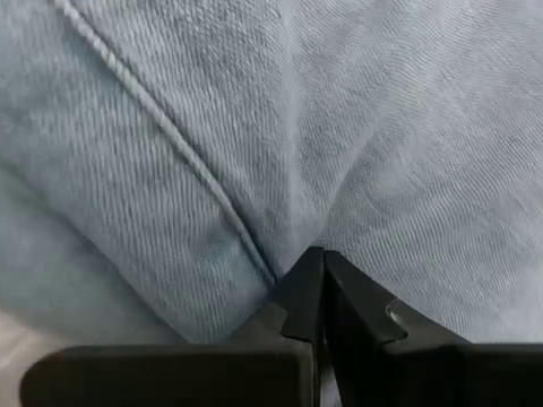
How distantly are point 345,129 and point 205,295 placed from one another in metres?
0.062

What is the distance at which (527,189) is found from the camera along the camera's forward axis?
0.430 ft

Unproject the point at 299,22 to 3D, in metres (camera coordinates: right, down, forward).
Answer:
(0.008, -0.050, 0.101)

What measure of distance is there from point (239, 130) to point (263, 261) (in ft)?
0.115

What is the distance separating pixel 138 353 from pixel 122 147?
5.9 centimetres

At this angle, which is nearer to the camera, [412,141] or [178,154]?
[178,154]

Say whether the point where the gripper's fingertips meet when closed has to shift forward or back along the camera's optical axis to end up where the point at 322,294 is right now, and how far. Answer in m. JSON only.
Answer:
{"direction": "back", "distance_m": 0.026}

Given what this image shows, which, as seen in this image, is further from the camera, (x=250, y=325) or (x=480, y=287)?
(x=480, y=287)

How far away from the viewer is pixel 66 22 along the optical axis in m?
0.079

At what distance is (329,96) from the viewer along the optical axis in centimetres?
10.8

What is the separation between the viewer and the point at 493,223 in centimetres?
12.7

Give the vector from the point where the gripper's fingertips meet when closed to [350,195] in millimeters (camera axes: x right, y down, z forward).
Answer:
(10, -23, 5)

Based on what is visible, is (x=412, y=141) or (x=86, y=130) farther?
(x=412, y=141)

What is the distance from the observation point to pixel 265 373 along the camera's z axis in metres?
0.035

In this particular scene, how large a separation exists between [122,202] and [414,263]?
90 mm

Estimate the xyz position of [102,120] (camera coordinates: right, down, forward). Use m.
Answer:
(-0.037, -0.018, 0.082)

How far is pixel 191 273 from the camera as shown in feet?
0.301

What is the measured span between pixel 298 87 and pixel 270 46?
0.047 ft

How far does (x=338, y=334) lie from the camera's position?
8.1 cm

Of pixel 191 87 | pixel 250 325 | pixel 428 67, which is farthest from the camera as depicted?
pixel 428 67

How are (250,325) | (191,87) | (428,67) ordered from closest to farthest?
(250,325)
(191,87)
(428,67)

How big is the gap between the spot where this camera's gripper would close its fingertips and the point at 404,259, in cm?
3.0

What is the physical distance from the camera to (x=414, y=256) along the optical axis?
118 mm

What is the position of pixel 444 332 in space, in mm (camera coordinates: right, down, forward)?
(29, 22, 60)

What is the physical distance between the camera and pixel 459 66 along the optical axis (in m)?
0.128

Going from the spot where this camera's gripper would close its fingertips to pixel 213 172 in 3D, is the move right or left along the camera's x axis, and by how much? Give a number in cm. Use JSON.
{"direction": "left", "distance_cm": 2.8}

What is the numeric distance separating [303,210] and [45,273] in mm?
66
